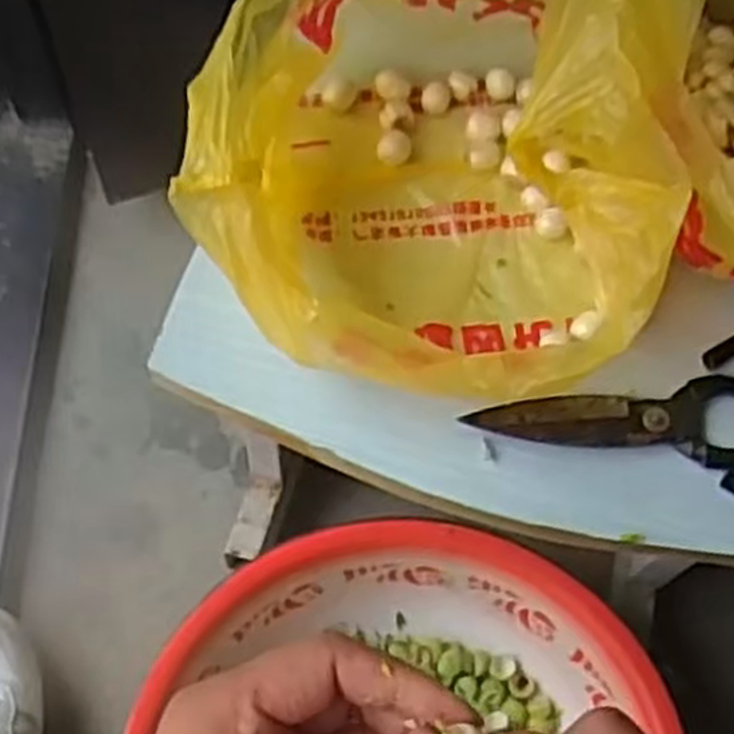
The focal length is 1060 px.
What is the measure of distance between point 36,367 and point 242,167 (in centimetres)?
51.3

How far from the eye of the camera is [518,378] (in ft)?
1.485

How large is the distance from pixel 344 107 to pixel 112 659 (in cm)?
45.4

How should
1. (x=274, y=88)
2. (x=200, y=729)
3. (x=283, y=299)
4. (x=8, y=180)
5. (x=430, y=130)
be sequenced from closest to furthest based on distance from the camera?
1. (x=200, y=729)
2. (x=283, y=299)
3. (x=274, y=88)
4. (x=430, y=130)
5. (x=8, y=180)

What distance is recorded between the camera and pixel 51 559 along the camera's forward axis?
818 millimetres

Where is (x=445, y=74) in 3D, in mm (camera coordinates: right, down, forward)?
(40, -150, 552)

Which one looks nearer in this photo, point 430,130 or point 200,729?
point 200,729

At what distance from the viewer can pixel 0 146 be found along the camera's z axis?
3.098 ft

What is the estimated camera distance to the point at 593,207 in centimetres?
45.0

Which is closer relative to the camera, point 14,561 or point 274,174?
point 274,174

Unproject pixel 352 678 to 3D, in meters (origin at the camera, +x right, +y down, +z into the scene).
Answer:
(-0.004, 0.087, 0.293)

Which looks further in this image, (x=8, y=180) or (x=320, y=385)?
(x=8, y=180)

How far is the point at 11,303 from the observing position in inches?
34.50

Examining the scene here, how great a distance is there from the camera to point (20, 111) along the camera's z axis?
0.953 metres

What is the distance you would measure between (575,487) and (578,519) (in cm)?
1.4

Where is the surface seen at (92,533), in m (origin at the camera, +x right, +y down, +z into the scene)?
(-0.215, 0.130, 0.829)

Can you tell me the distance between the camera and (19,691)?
0.722 m

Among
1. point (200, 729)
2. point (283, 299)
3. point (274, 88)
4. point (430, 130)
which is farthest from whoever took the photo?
point (430, 130)

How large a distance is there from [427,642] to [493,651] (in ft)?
0.164

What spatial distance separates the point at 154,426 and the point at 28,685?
0.743ft

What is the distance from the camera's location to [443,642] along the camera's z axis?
0.782 meters

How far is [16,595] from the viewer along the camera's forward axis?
2.638ft

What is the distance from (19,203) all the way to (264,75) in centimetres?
51.7
